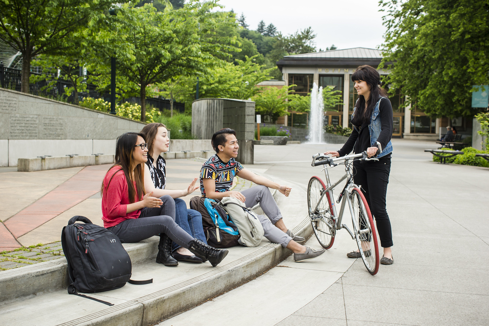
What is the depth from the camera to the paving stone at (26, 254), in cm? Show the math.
Edges: (16, 255), (38, 252)
Actual size across the line of sight ≈ 18.9 cm
Size in the image = √((38 − 16)² + (255 − 252)²) = 22 px
Focal length ≈ 400 px
Depth = focal length × actual size / size in the image = 400 × 18.9 / 22 = 343.6 cm
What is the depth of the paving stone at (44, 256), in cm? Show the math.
Edges: (30, 258), (56, 255)
Actual size across the line of sight ≈ 22.7 cm
Size in the image = √((56 − 30)² + (258 − 255)²) = 26 px
Depth = focal length × actual size / size in the image = 400 × 22.7 / 26 = 349.2 cm
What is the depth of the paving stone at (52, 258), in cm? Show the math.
Edges: (41, 260), (63, 255)
Actual size across the line of sight ≈ 19.2 cm
Size in the image = √((63 − 41)² + (260 − 255)²) = 23 px
Depth = focal length × actual size / size in the image = 400 × 19.2 / 23 = 333.9 cm
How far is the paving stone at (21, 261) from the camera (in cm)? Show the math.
Edges: (9, 260), (37, 262)
Actual size across the line of sight ≈ 22.6 cm
Size in the image = √((37 − 9)² + (262 − 260)²) = 28 px
Depth = focal length × actual size / size in the image = 400 × 22.6 / 28 = 322.9 cm
